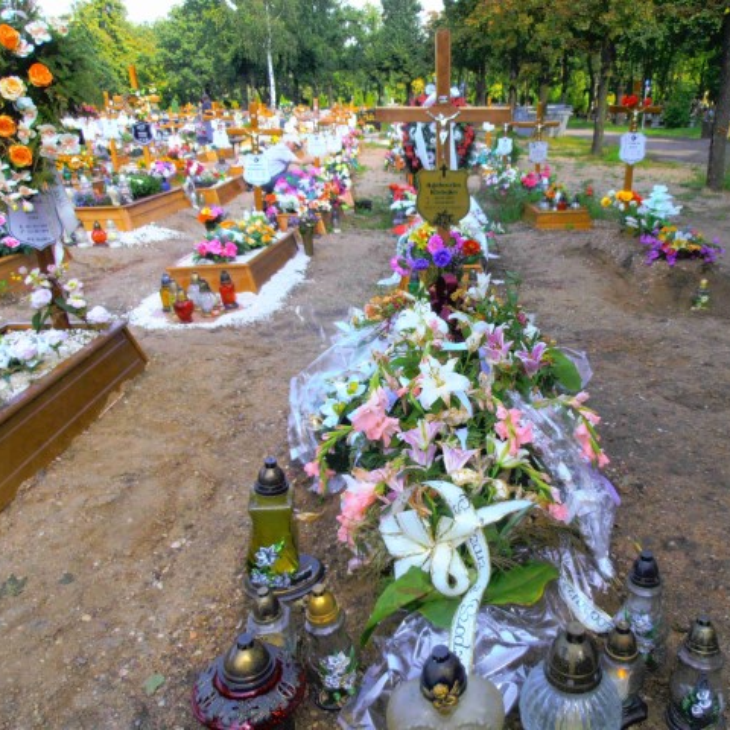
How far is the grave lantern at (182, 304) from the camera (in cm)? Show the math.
Edges: (181, 288), (181, 323)
True size ≈ 24.7 cm
Size in pixels = 323 - 288 = 35 px
Focal length ≈ 670 px
Distance from the camera = focal length · true size / size in pixels = 670 · 24.7 / 35 = 472.8 cm
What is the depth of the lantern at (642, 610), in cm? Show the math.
Edges: (640, 551), (650, 669)
True size ≈ 32.7 cm
Size in pixels = √((650 - 640)² + (669 - 551)²) = 118 px
Distance from the camera = focal length · true size / size in pixels = 670 · 32.7 / 118 = 185.7 cm
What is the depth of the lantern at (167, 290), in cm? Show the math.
Edges: (166, 272), (166, 313)
True size ≈ 30.3 cm
Size in pixels = 313 - 272 = 41 px
Distance from the camera = focal length · true size / size in pixels = 670 · 30.3 / 41 = 495.1 cm
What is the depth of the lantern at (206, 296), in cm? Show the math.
Edges: (203, 278), (206, 316)
True size ≈ 27.9 cm
Size in pixels = √((206 - 203)² + (316 - 278)²) = 38 px
Distance from the camera = focal length · true size / size in pixels = 670 · 27.9 / 38 = 491.9 cm
